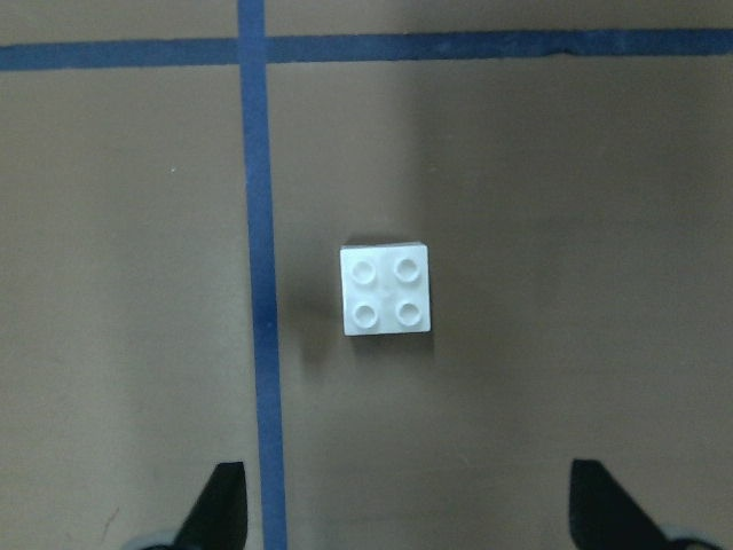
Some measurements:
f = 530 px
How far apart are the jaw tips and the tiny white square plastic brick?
6.3 cm.
